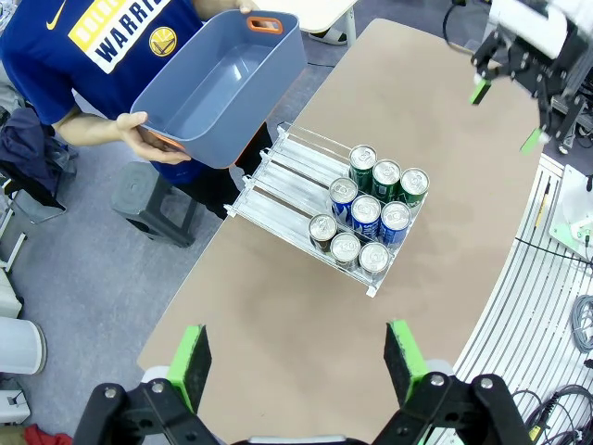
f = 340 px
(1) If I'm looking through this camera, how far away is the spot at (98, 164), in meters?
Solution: 2.091m.
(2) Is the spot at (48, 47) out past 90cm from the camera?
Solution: No.
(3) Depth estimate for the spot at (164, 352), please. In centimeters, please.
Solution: 69.9cm.
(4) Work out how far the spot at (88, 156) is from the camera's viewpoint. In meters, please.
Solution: 2.144m.
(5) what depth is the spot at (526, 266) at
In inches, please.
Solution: 28.2in.
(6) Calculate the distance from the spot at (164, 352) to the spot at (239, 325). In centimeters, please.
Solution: 20.4cm.
